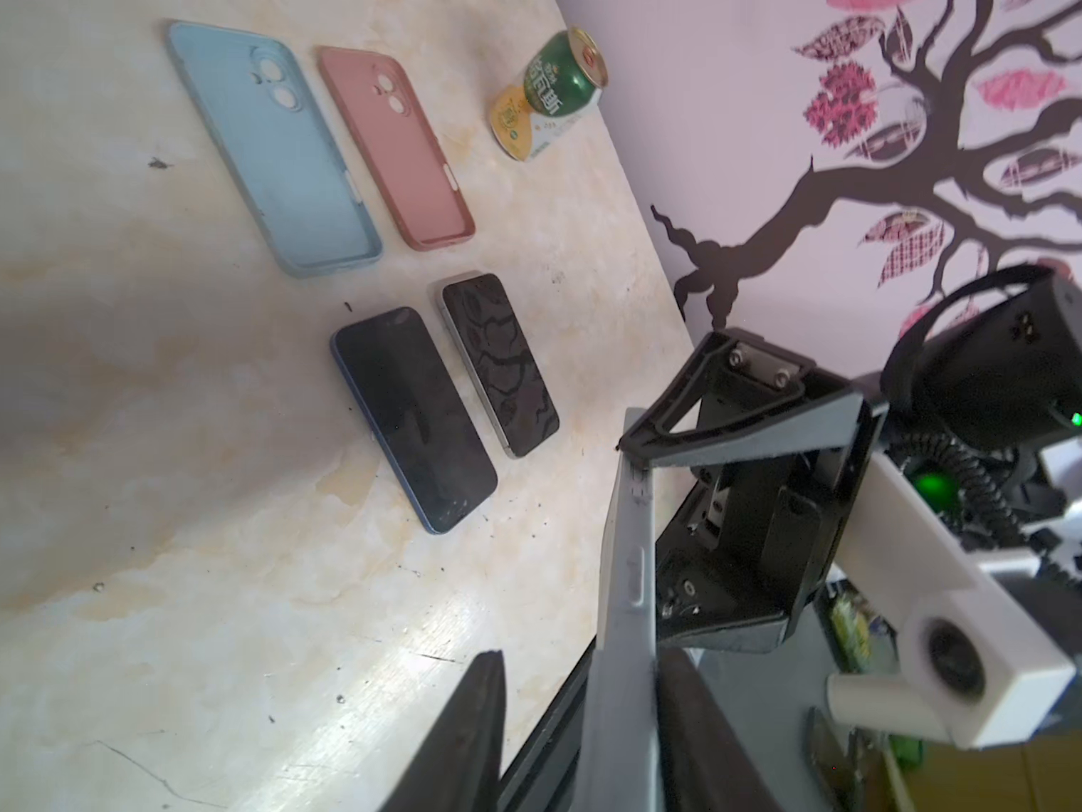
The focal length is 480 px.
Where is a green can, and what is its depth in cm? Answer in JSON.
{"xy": [566, 73], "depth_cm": 42.9}
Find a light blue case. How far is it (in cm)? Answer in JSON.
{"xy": [239, 69], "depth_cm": 30.6}
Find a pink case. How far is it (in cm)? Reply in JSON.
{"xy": [401, 149], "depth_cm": 39.0}
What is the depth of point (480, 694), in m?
0.078
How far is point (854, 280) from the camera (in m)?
0.673
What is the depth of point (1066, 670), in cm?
11.9
